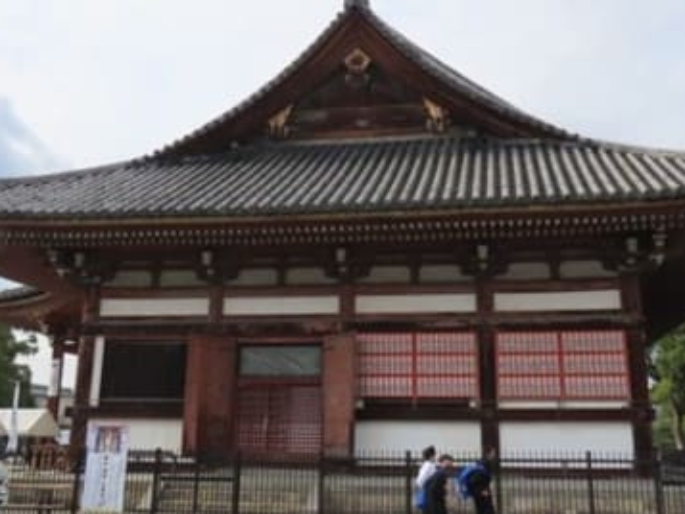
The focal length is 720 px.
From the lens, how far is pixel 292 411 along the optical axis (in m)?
13.7

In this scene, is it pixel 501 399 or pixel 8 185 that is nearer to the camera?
pixel 501 399

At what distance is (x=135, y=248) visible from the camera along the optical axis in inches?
559

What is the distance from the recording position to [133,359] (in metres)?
14.1

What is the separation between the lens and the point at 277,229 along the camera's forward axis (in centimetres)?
1258

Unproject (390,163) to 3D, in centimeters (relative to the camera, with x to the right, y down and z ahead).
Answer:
(100, -194, 1488)

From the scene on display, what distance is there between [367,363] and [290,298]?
1.95 meters

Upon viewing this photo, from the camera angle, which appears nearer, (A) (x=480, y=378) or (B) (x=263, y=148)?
(A) (x=480, y=378)

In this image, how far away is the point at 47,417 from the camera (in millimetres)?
36778

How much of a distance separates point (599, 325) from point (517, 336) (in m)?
1.46

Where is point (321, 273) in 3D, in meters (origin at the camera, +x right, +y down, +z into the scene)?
(-0.40, 0.31, 13.86)

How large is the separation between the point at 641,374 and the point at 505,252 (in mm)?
3160

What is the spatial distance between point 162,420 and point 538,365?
23.3 ft

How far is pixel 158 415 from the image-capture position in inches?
544

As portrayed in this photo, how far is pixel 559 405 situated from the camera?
12512 mm

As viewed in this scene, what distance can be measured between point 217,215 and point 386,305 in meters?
3.56

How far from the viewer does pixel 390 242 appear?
1321 cm

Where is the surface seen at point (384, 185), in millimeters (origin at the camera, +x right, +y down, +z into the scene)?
(790, -1341, 13328)

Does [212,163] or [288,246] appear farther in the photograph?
[212,163]

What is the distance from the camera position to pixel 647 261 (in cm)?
1263

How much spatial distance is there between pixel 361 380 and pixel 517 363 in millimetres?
2823
